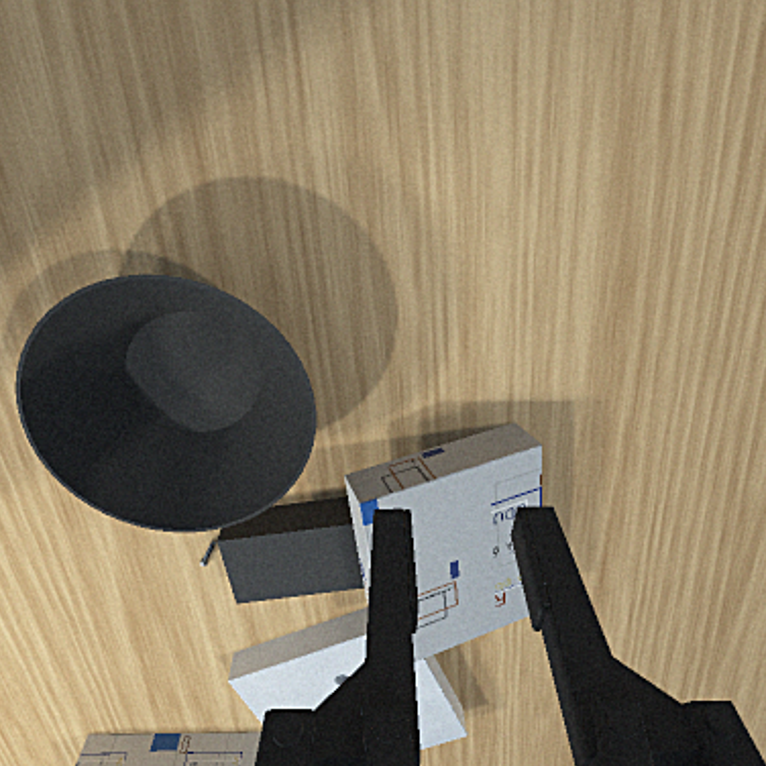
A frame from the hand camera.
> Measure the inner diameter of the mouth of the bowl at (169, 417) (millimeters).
117
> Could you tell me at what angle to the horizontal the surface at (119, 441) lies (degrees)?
55
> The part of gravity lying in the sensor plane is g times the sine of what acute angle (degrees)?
26
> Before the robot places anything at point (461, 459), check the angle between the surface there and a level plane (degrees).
89
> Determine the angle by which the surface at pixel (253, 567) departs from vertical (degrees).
90
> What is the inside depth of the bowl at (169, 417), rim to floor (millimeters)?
41
